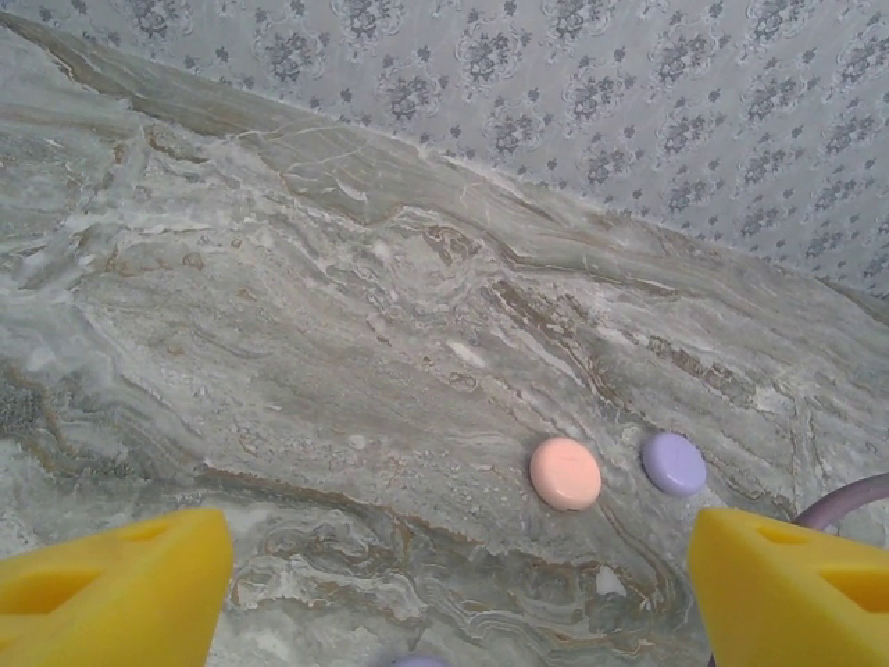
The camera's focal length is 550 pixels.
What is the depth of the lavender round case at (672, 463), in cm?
38.3
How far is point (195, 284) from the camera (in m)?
0.357
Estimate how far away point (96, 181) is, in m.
0.377
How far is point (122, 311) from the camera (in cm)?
32.6
